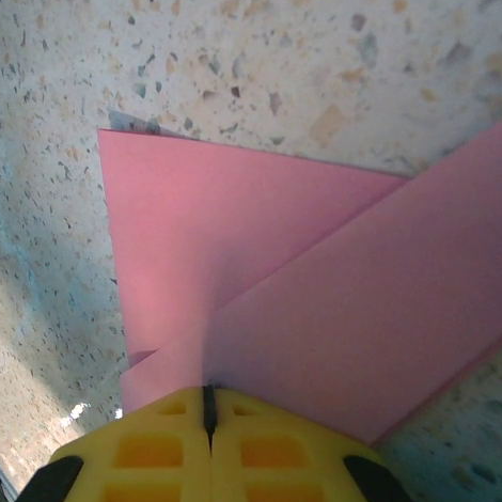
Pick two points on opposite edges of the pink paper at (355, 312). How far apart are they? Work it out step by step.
Actual span ≈ 2.7 cm
Edges: (314, 247), (416, 407)
Apparent span = √((416 − 314)² + (407 − 247)²) = 190 px
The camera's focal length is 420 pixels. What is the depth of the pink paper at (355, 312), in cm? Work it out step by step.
Depth = focal length × actual span / apparent span = 420 × 2.7 / 190 = 6.0 cm
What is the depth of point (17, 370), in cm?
20.1
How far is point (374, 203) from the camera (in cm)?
5.4
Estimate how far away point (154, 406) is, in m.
0.080
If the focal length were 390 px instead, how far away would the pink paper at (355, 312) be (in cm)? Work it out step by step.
Depth = focal length × actual span / apparent span = 390 × 2.7 / 190 = 5.5 cm
